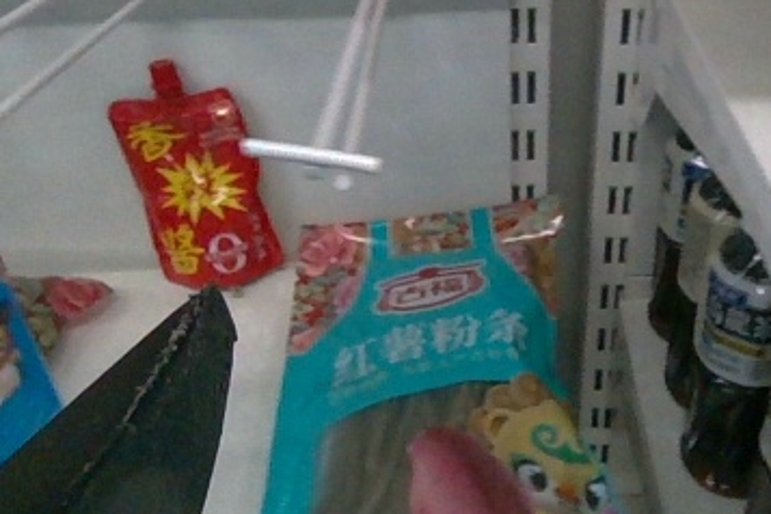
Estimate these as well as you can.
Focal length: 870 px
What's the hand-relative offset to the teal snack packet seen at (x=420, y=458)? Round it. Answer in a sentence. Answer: Shift 0.05 meters to the left, 0.31 meters down and 0.23 meters forward.
